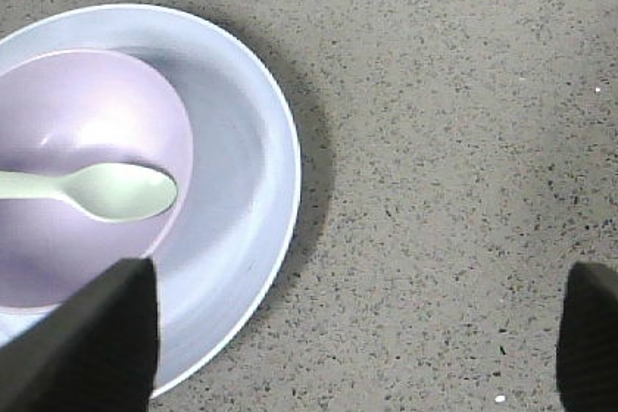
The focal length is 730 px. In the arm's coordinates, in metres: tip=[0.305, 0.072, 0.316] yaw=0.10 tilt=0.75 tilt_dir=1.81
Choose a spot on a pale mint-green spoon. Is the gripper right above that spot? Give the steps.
Pale mint-green spoon: pixel (115, 192)
Going straight down, the gripper lands at: (420, 382)
Offset right in the image ≈ -0.155 m
Offset up in the image ≈ 0.091 m
Image right, in the arm's axes = (cos(yaw), sin(yaw)) = (cos(0.10), sin(0.10)) = (0.995, 0.100)
Image up, in the arm's axes = (-sin(yaw), cos(yaw)) = (-0.100, 0.995)
Move = offset right * image right + offset up * image up = -0.155 * (0.995, 0.100) + 0.091 * (-0.100, 0.995) = (-0.163, 0.075) m
New position = tip + move = (0.305, 0.072) + (-0.163, 0.075) = (0.142, 0.147) m
Distance to move = sqrt((-0.163)^2 + 0.075^2) = 0.179 m
Lined up (within 0.02 m)? 0.179 >= 0.02, so no
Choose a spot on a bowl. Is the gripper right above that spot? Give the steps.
Bowl: pixel (65, 111)
Going straight down, the gripper lands at: (420, 382)
Offset right in the image ≈ -0.186 m
Offset up in the image ≈ 0.136 m
Image right, in the arm's axes = (cos(yaw), sin(yaw)) = (cos(0.10), sin(0.10)) = (0.995, 0.100)
Image up, in the arm's axes = (-sin(yaw), cos(yaw)) = (-0.100, 0.995)
Move = offset right * image right + offset up * image up = -0.186 * (0.995, 0.100) + 0.136 * (-0.100, 0.995) = (-0.199, 0.117) m
New position = tip + move = (0.305, 0.072) + (-0.199, 0.117) = (0.106, 0.189) m
Distance to move = sqrt((-0.199)^2 + 0.117^2) = 0.231 m
Lined up (within 0.02 m)? 0.231 >= 0.02, so no
